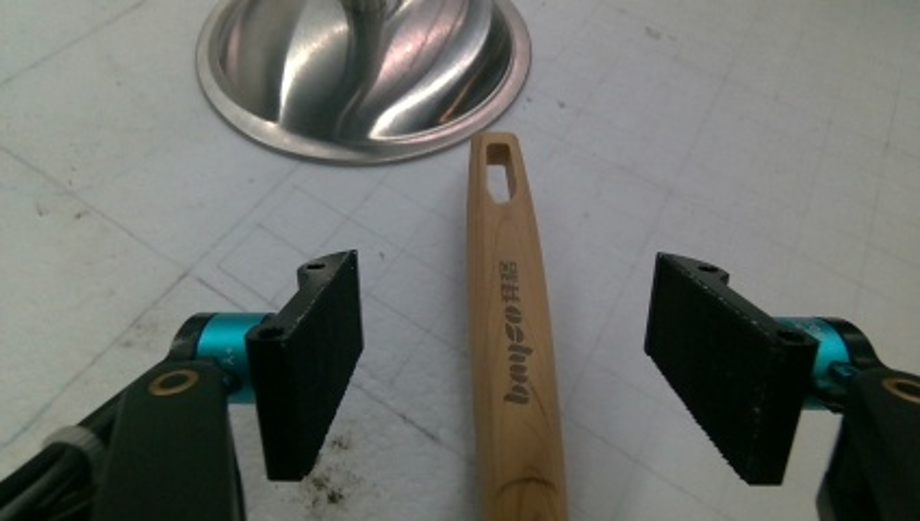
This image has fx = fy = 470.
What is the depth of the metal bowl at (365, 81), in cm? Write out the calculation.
Real size ≈ 13.8 cm
Edges: (200, 81), (524, 81)
Apparent size = 524 - 200 = 324 px
Depth = focal length · real size / apparent size = 470 · 13.8 / 324 = 20.0 cm
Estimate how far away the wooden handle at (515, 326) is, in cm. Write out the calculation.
Real size ≈ 2.2 cm
Edges: (468, 330), (548, 324)
Apparent size = √((548 - 468)² + (330 - 324)²) = 80 px
Depth = focal length · real size / apparent size = 470 · 2.2 / 80 = 12.9 cm
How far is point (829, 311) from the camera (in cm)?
16.3
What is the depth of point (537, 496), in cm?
11.2
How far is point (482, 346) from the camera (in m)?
0.129
